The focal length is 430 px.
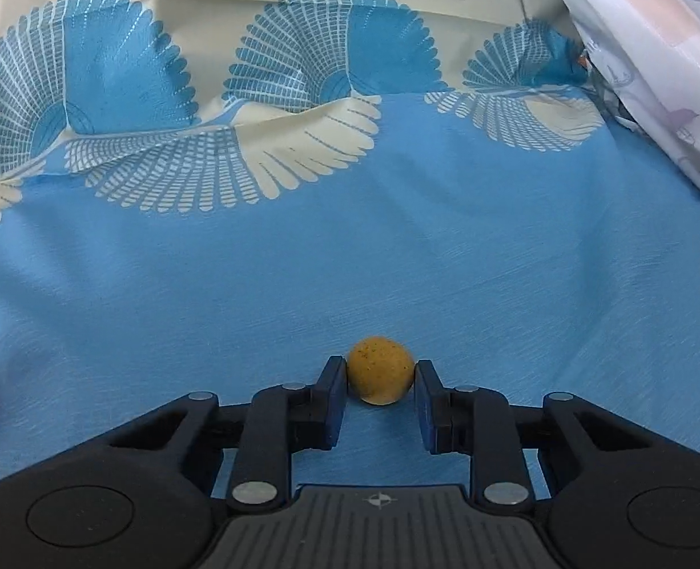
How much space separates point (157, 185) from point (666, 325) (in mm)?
317

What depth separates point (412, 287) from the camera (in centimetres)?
20.5

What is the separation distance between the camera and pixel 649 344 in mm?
158

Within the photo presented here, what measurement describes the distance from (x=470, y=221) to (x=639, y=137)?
317mm

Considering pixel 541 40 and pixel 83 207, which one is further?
pixel 541 40

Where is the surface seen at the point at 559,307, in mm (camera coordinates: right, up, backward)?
(101, -12, -188)

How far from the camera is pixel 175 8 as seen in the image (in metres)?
0.29

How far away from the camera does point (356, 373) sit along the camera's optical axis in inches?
5.33

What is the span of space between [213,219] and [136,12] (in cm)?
21.8

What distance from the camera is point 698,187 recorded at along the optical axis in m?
0.30

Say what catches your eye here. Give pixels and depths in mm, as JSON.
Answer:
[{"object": "yellow fruit", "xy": [380, 369], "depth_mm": 133}]

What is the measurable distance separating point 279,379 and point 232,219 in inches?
4.66

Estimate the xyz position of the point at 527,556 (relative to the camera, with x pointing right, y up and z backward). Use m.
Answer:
(0.022, -0.035, -0.043)

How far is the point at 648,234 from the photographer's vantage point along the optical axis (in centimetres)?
22.5

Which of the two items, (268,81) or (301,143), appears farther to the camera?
(268,81)

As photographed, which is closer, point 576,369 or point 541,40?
point 576,369

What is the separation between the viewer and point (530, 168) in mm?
299

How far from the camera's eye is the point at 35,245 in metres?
0.22
